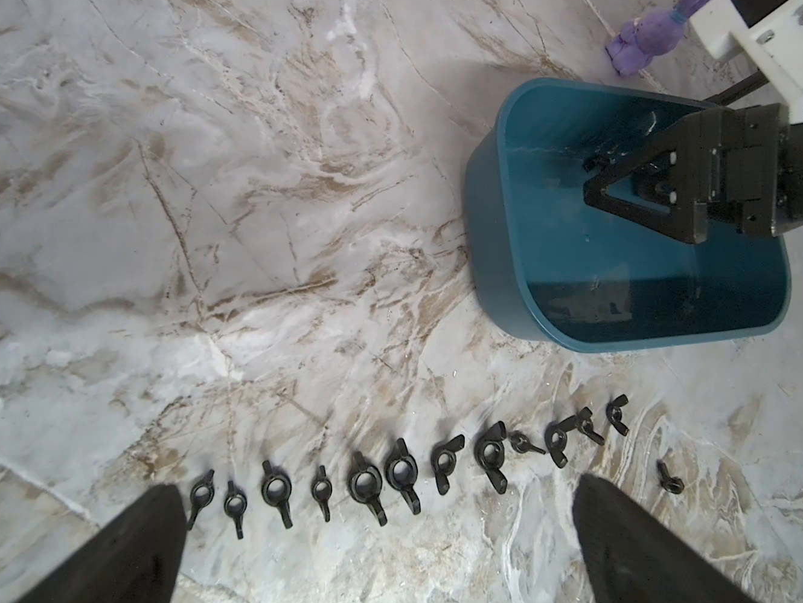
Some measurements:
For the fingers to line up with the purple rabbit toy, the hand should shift 22 cm to the right.
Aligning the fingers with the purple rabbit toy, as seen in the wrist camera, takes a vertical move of 10 cm up.
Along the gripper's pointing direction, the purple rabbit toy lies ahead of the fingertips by 32 cm.
